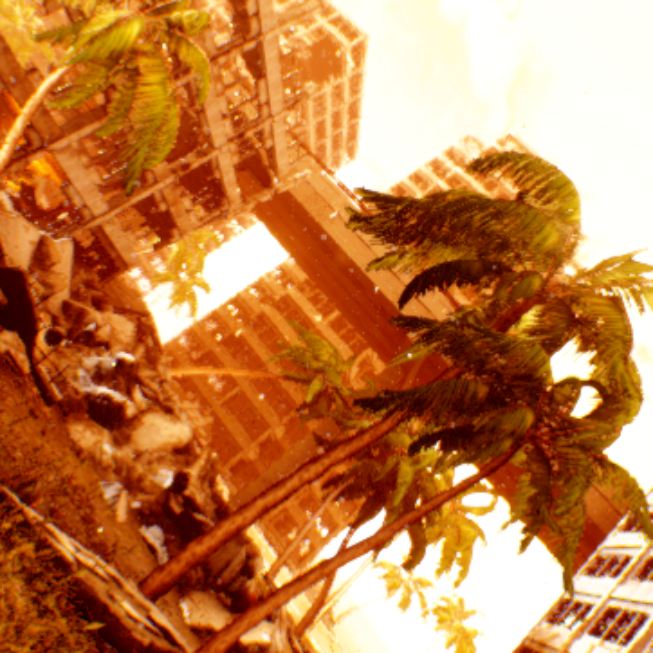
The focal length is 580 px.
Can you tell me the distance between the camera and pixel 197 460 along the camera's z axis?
18715mm

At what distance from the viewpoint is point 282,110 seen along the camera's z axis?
27.2m

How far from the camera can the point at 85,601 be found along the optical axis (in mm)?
8783

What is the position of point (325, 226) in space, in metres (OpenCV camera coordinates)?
(0.05, -7.43, 41.07)

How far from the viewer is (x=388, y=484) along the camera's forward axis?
30.8 metres

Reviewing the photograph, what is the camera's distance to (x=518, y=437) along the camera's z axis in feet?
31.3

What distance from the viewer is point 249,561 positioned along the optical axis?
60.6 feet

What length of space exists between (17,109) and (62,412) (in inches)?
889

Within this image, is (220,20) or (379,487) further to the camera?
(220,20)

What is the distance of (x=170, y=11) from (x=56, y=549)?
12762 mm

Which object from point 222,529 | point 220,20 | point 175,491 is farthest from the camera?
point 220,20

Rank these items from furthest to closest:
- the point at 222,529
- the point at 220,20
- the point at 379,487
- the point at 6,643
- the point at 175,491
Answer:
the point at 220,20 → the point at 379,487 → the point at 175,491 → the point at 222,529 → the point at 6,643

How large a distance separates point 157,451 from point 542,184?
1352 centimetres

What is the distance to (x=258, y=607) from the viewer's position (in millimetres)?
9485

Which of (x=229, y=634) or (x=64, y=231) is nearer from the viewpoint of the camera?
(x=229, y=634)

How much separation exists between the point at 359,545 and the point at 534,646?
23.3 metres

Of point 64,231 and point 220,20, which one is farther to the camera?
point 220,20

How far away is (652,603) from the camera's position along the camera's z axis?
2231 cm

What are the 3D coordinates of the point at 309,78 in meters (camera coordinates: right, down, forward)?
(-2.14, -33.02, 73.03)

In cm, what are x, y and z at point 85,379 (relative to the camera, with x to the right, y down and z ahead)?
(-714, 143, 1827)

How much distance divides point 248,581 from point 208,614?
1418mm

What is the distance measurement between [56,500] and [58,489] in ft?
0.82

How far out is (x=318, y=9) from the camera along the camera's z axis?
23140 millimetres
